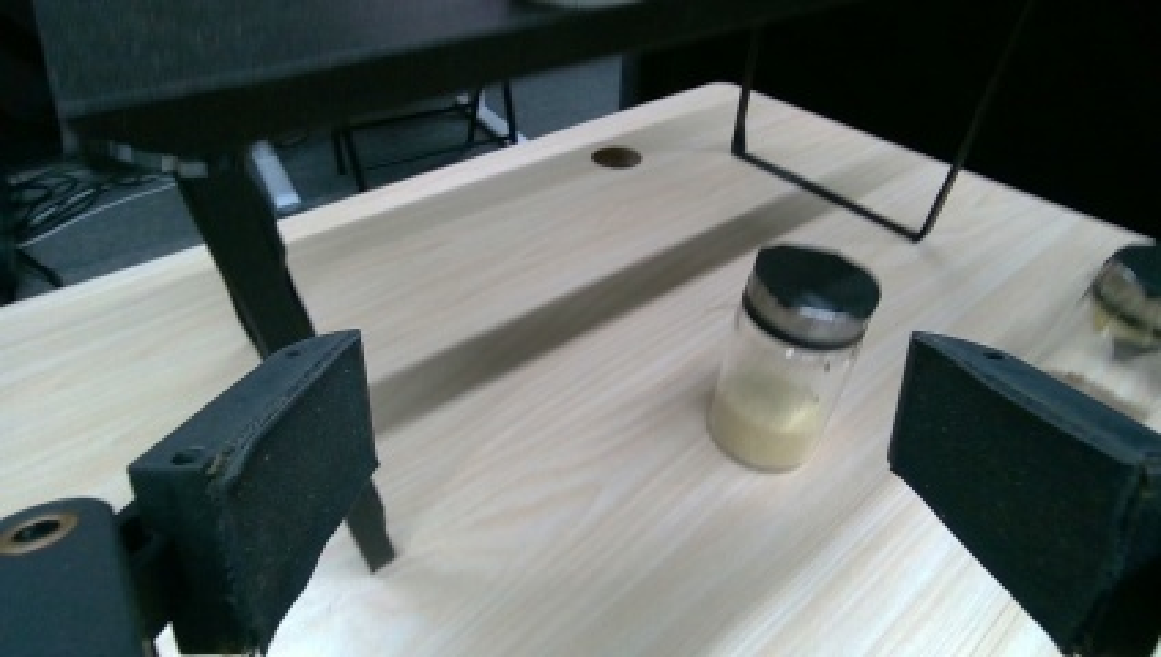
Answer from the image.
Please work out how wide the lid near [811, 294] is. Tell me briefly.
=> Looks like 2 inches.
